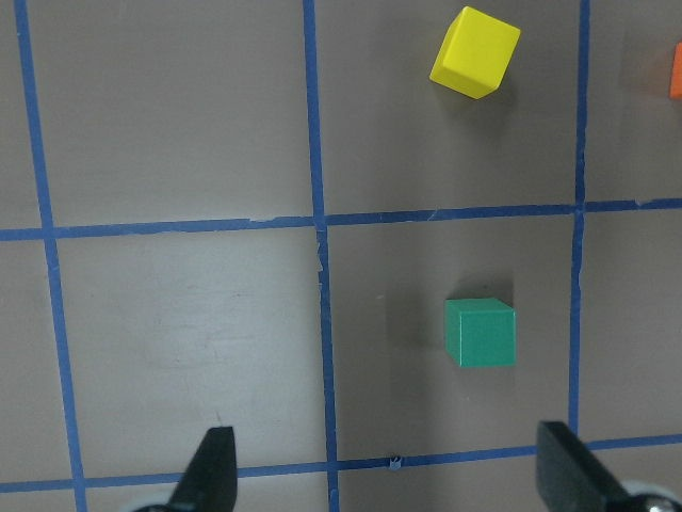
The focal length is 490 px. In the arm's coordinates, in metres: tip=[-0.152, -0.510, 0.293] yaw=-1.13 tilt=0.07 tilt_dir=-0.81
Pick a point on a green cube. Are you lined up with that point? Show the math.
Green cube: pixel (480, 324)
Going straight down, the gripper lands at: (338, 291)
Error right in the image ≈ 0.116 m
Error up in the image ≈ -0.024 m
Image right, in the arm's axes = (cos(yaw), sin(yaw)) = (cos(-1.13), sin(-1.13)) = (0.427, -0.904)
Image up, in the arm's axes = (-sin(yaw), cos(yaw)) = (0.904, 0.427)
Move = error right * image right + error up * image up = 0.116 * (0.427, -0.904) + (-0.024) * (0.904, 0.427) = (0.028, -0.115) m
Target = tip + move = (-0.152, -0.510) + (0.028, -0.115) = (-0.124, -0.625) m
Distance to move = sqrt(0.028^2 + (-0.115)^2) = 0.118 m
Lined up (within 0.02 m)? 0.118 >= 0.02, so no
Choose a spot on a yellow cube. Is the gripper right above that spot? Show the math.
Yellow cube: pixel (474, 56)
Going straight down, the gripper lands at: (338, 291)
Error right in the image ≈ 0.107 m
Error up in the image ≈ 0.193 m
Image right, in the arm's axes = (cos(yaw), sin(yaw)) = (cos(-1.13), sin(-1.13)) = (0.427, -0.904)
Image up, in the arm's axes = (-sin(yaw), cos(yaw)) = (0.904, 0.427)
Move = error right * image right + error up * image up = 0.107 * (0.427, -0.904) + 0.193 * (0.904, 0.427) = (0.220, -0.014) m
Target = tip + move = (-0.152, -0.510) + (0.220, -0.014) = (0.068, -0.524) m
Distance to move = sqrt(0.220^2 + (-0.014)^2) = 0.220 m
Lined up (within 0.02 m)? 0.220 >= 0.02, so no
